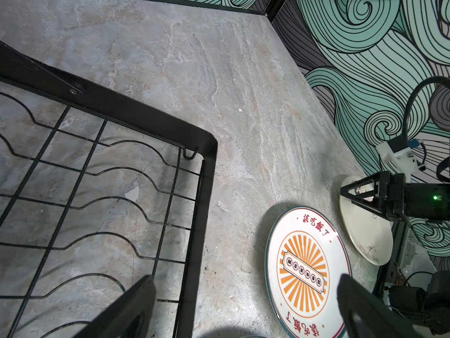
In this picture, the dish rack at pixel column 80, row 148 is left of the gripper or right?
left
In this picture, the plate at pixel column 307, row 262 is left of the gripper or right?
right
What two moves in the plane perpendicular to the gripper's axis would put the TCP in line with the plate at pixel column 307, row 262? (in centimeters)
right: 10.7 and down: 19.3
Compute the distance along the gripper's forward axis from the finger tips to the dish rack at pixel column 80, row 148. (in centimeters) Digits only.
14.1
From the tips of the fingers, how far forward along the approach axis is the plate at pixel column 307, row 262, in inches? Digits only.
6.6
